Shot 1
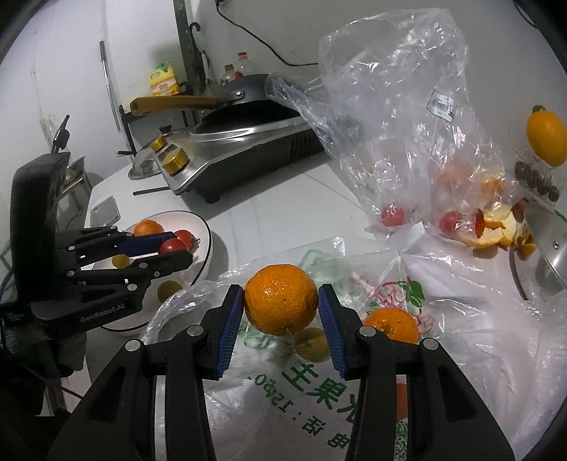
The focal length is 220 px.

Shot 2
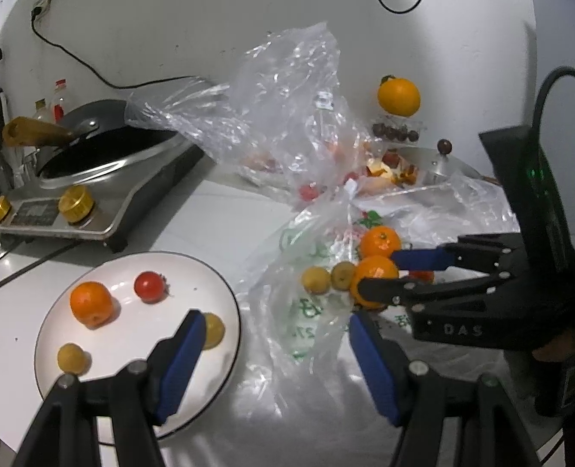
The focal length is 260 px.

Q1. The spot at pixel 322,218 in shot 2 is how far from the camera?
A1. It's about 28.0 cm away.

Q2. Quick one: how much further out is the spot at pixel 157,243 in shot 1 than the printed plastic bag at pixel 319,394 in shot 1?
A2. My estimate is 6.4 cm.

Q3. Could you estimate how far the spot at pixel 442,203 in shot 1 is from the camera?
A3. Approximately 18.7 cm.

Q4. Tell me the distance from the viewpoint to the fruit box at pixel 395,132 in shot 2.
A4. It's 52.7 cm away.

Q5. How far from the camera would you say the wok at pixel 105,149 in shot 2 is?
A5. 32.9 cm from the camera.

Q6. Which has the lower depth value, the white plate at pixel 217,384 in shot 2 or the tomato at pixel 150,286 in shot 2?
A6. Looks like the white plate.

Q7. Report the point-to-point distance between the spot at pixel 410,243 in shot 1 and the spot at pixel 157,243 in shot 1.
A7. Straight line: 22.2 cm.

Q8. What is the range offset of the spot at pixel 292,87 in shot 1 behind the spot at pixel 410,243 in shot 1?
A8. The spot at pixel 292,87 in shot 1 sits 19.2 cm further back.

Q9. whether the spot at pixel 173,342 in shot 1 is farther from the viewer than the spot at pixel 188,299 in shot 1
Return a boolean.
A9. false

